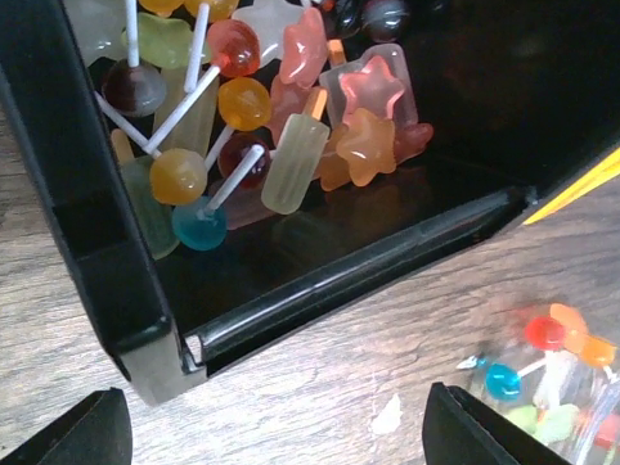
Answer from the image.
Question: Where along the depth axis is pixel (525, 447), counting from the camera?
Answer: Its depth is about 6.8 centimeters.

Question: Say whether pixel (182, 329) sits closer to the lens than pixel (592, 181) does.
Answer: Yes.

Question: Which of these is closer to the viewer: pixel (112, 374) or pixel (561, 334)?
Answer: Pixel (112, 374), by the look of it.

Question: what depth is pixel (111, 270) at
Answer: About 6.0 centimeters from the camera.

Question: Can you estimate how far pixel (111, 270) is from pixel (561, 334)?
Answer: Roughly 22.4 centimeters.

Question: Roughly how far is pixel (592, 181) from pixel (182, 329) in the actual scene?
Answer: About 12.4 centimeters, straight-line.

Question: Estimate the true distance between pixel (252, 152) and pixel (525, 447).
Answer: About 7.3 centimeters, straight-line.

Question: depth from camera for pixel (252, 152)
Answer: Around 10.7 centimeters.

